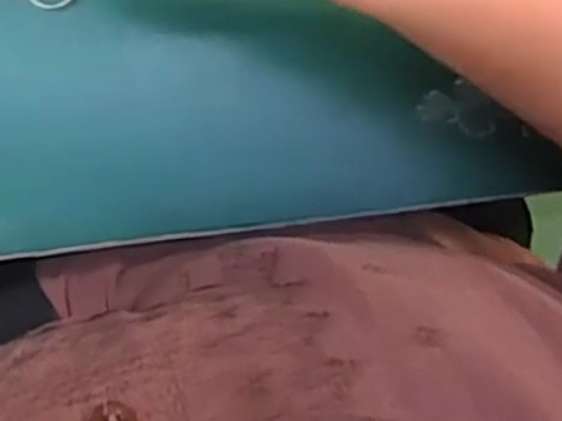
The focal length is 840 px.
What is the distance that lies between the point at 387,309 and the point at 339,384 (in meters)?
0.028

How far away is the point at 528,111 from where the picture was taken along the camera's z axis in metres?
0.313

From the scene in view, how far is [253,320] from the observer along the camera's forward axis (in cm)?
26.4

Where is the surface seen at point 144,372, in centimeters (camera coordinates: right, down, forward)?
(-4.1, 4.8, 25.4)

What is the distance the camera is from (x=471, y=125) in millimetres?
371

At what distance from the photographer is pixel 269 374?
9.83 inches

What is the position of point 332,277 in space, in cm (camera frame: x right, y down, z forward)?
(1.6, 2.1, 27.3)

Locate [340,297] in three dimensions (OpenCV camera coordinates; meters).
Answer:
(0.017, 0.026, 0.263)

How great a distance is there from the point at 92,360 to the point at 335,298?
77 millimetres

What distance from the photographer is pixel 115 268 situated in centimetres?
35.4

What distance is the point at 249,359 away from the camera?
0.254 meters

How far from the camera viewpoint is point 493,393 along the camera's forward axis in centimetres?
23.6

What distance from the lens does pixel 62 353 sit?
26.7 cm

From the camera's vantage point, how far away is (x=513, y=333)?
0.841ft

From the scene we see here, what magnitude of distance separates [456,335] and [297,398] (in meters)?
0.049
